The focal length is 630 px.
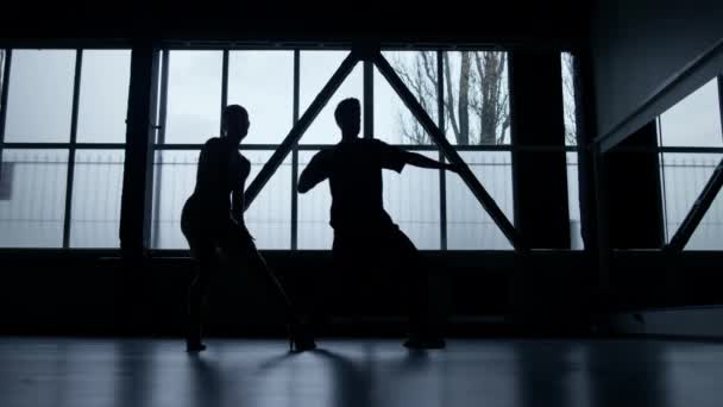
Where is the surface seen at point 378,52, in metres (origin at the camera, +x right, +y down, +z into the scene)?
(0.16, -1.43, 5.94)

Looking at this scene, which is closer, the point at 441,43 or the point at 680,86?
the point at 680,86

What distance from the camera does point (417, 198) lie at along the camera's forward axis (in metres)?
6.00

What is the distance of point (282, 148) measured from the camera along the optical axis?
5727 mm

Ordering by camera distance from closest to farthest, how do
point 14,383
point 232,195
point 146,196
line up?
point 14,383
point 232,195
point 146,196

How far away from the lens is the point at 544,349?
323 cm

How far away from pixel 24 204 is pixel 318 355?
14.8 ft

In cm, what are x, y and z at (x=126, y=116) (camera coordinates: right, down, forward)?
(-222, -83, 593)

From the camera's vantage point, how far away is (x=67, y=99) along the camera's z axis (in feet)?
20.0

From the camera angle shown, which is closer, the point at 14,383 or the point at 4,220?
the point at 14,383

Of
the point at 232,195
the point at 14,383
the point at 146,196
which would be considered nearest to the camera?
the point at 14,383

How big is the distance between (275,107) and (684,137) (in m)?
4.02

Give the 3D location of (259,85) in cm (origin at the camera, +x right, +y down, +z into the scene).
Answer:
(-101, -117, 620)

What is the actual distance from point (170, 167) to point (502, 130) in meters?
3.29

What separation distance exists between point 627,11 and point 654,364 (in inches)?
149

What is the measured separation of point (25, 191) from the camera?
597cm

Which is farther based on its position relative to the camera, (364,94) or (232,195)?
(364,94)

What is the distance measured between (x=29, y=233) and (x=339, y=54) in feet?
11.3

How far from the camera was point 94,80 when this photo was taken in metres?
6.15

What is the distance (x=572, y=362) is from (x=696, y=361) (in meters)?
0.42

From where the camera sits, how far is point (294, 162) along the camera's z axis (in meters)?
6.00

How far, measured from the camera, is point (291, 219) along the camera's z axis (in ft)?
19.5

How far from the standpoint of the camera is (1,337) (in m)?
4.76
